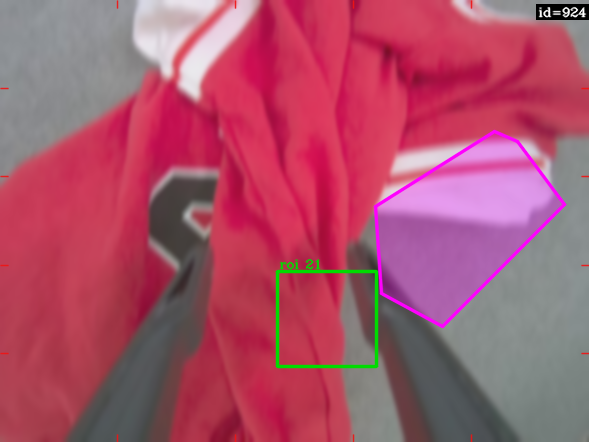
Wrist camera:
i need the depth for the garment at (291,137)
Roughly 14.2 centimeters.
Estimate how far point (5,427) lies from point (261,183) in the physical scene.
Roughly 16.3 centimeters.
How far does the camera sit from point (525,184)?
Roughly 16.3 centimeters.
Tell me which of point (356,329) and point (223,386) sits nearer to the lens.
Point (223,386).
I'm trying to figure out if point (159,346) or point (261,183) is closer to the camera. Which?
Point (159,346).
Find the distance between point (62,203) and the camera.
Roughly 15.1 centimeters.
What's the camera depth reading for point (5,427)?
Roughly 14.8 centimeters.
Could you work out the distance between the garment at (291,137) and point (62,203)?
Roughly 11.0 centimeters.
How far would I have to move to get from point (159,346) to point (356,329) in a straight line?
Roughly 13.5 centimeters.
